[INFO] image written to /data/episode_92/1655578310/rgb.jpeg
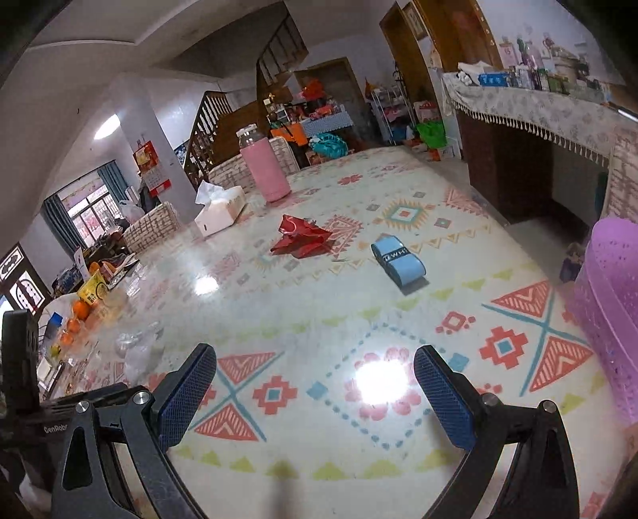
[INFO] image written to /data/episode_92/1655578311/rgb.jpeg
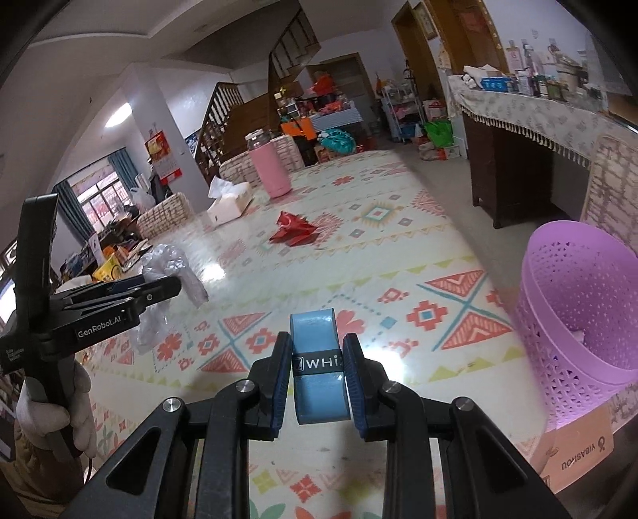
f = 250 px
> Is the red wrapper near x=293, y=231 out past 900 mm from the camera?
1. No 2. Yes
1
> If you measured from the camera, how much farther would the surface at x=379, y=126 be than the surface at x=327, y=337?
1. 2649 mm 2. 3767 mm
2
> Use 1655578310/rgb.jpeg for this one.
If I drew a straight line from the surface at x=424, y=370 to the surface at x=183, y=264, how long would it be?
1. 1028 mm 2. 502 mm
2
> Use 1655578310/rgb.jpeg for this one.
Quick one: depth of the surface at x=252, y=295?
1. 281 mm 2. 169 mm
1
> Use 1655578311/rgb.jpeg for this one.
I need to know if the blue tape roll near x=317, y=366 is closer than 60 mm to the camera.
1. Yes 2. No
2
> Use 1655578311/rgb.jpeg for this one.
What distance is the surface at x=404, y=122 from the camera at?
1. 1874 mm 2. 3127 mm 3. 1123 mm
2
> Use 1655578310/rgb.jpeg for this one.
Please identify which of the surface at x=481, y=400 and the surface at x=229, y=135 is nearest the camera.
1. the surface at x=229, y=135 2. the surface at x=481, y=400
2
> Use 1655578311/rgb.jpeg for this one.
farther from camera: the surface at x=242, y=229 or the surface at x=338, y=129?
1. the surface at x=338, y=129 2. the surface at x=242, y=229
1
